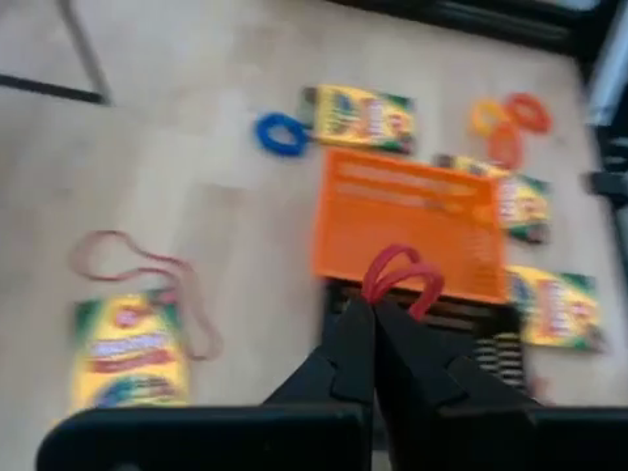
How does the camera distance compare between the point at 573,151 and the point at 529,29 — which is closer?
the point at 573,151

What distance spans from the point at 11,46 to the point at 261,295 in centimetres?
35.7

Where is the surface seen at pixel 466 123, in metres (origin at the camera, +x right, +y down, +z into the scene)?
(0.170, -0.125, 0.467)

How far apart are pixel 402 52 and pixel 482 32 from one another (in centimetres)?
12.2

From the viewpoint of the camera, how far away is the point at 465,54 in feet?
1.698

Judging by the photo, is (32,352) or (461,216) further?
(461,216)

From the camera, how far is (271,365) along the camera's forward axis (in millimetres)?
328

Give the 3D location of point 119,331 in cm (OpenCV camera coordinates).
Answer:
(-14.2, 7.1, 31.3)

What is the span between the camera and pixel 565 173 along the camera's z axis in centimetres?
45.5

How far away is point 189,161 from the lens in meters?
0.398

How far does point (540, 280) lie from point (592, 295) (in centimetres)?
5.0

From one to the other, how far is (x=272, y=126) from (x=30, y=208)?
22.3 cm

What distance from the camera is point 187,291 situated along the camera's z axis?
0.344 metres

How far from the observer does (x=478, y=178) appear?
0.362 meters

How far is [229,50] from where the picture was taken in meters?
0.465

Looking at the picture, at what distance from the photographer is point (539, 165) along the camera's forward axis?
0.455 metres

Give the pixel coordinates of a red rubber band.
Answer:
(403, 272)

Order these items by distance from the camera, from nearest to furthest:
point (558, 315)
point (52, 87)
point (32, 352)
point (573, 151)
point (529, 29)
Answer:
point (32, 352) < point (558, 315) < point (52, 87) < point (573, 151) < point (529, 29)
